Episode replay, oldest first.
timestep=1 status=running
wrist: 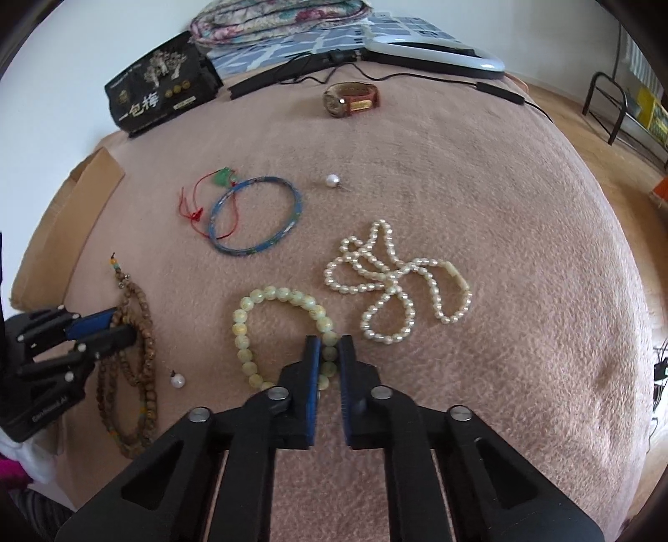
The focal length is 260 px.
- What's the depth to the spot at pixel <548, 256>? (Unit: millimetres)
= 116
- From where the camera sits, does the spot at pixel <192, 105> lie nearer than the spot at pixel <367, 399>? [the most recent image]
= no
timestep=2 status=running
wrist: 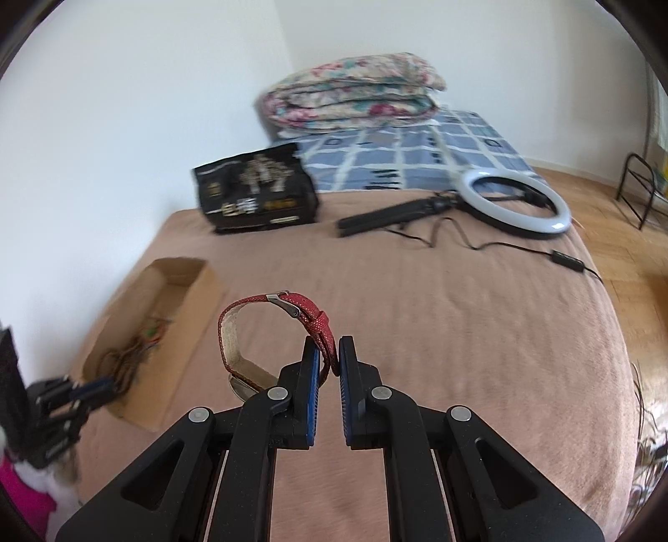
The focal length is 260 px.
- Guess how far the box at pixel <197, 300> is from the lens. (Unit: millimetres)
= 312
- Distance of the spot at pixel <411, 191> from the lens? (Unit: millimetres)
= 468
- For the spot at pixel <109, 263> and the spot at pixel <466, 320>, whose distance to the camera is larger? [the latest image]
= spot at pixel <109, 263>
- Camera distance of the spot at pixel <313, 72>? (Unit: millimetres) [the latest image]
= 777
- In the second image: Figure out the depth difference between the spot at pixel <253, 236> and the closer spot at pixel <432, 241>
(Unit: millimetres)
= 110
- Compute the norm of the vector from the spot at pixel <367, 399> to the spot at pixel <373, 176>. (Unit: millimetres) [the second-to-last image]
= 142
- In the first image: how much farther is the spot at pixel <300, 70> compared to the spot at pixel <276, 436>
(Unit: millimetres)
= 230
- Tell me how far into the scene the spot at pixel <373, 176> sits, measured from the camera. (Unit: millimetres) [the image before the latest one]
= 165
